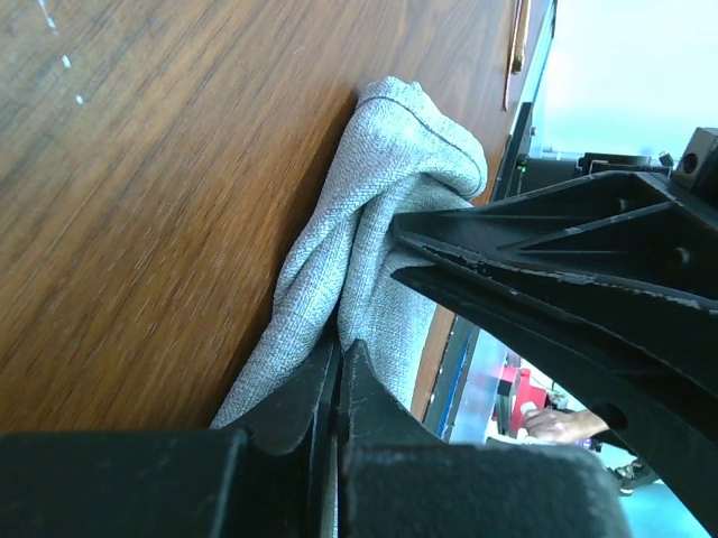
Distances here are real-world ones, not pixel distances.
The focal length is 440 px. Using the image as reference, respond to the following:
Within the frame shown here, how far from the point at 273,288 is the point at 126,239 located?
0.050m

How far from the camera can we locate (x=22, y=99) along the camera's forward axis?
0.061 meters

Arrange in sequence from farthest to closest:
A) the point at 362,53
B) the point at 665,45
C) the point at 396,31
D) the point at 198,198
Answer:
1. the point at 665,45
2. the point at 396,31
3. the point at 362,53
4. the point at 198,198

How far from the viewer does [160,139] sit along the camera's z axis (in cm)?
8.3

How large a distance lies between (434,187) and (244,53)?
8.0cm

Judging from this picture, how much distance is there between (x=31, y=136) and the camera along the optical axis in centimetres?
6.3

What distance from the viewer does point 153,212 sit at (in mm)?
84

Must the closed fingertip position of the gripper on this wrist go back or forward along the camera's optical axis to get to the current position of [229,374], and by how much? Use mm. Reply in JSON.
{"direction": "back", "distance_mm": 33}

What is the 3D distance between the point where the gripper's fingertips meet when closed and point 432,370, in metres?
0.207

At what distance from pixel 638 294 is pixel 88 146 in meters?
0.114

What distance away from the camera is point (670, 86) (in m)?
0.629

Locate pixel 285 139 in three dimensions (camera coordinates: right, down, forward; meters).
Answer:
(-0.022, -0.036, 0.117)

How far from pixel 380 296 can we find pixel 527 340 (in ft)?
0.162

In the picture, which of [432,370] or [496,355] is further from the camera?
[496,355]

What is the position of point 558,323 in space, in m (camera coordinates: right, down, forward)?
(0.052, 0.014, 0.117)

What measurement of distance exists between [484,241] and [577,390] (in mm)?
49

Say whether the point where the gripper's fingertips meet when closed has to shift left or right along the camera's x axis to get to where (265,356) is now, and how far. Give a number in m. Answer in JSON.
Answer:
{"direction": "left", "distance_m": 0.019}

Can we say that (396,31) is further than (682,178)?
Yes

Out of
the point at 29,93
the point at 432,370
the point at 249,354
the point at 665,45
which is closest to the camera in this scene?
the point at 29,93

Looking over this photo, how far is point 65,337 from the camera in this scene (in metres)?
0.074

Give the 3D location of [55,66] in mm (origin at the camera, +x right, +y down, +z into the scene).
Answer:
(-46, -31, 64)

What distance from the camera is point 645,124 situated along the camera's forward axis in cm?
69.3

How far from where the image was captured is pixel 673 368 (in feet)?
0.322

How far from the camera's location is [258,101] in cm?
10.5

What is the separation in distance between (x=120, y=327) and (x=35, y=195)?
2.8 centimetres

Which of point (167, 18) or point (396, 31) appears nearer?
point (167, 18)

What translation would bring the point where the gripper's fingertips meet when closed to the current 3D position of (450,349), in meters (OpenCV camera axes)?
(0.080, 0.041, 0.225)
